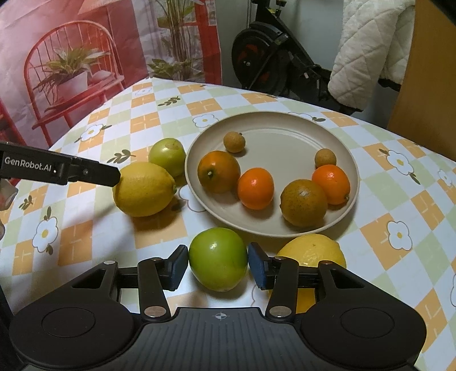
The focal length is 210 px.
**Question:** Would the orange at (x=255, y=184) go between two walls 5 cm apart?
**Answer:** yes

**Question:** Which of the beige plate and the orange at (x=255, y=184) is at the greater distance from the camera?
**Answer:** the beige plate

**Question:** Looking at this photo, what's the depth of the bright green apple at (x=167, y=153) in cm?
**Answer:** 22.5 cm

**Question:** What's the distance to the large lemon at (x=307, y=249) from the camera position in cm?
**Answer:** 13.0 cm

